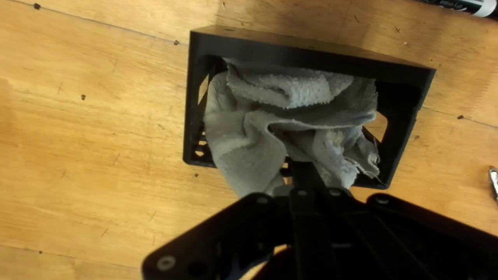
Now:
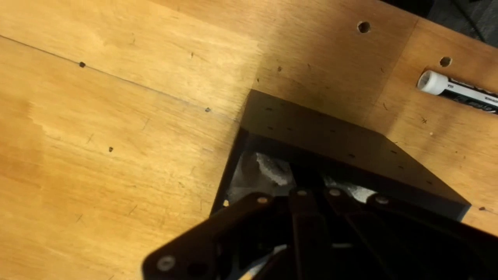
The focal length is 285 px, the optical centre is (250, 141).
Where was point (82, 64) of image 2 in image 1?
[37, 6]
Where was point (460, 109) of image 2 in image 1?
[432, 13]
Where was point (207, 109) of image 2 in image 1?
[175, 42]
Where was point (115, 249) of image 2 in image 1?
[105, 202]
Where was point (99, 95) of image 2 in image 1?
[61, 38]
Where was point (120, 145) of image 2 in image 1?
[91, 91]
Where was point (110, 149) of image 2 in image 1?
[83, 97]
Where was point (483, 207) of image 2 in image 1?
[461, 116]
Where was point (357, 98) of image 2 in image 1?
[327, 12]
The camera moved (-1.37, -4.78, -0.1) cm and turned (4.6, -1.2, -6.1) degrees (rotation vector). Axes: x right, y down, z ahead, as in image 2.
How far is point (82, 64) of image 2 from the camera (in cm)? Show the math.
In image 1: (37, 6)
Lens distortion: small
Corrected for the turn = (37, 6) rotated by (-4.6, 1.2, 6.1) degrees = (67, 15)
Parallax in y = 15 - 64 = -49 px
Pixels from centre = 15 - 141 = -126 px
Depth = (focal length * move down - pixels from centre * move ahead) / parallax = (285 * (-4.78) - (-126) * (-0.1)) / (-49) = (-1362.3 - 12.6) / (-49) = -1374.9 / (-49) = 28.1 cm
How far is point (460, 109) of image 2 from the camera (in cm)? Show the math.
In image 1: (432, 13)
Lens distortion: small
Corrected for the turn = (432, 13) rotated by (-4.6, 1.2, 6.1) degrees = (446, 58)
Parallax in y = 58 - 109 = -51 px
Pixels from centre = 58 - 141 = -83 px
Depth = (focal length * move down - pixels from centre * move ahead) / parallax = (285 * (-4.78) - (-83) * (-0.1)) / (-51) = (-1362.3 - 8.3) / (-51) = -1370.6 / (-51) = 26.9 cm
